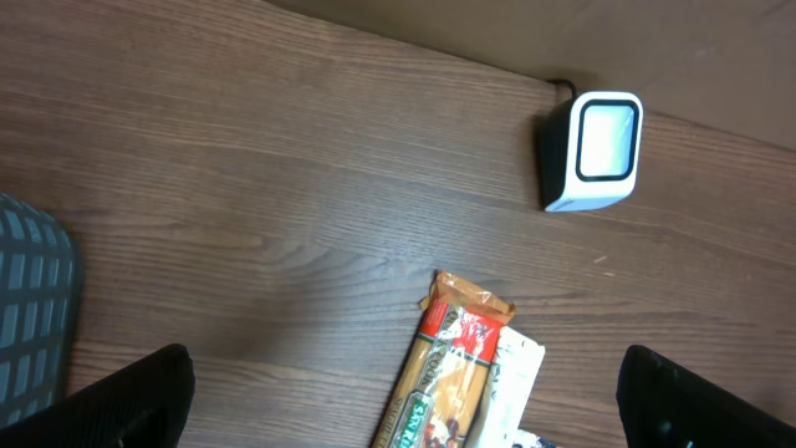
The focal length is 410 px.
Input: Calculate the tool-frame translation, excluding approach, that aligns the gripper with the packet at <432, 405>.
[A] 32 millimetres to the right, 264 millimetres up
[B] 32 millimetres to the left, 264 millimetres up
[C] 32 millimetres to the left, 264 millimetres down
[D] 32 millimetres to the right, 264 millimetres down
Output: D
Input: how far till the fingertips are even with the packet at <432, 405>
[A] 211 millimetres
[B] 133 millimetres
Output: A
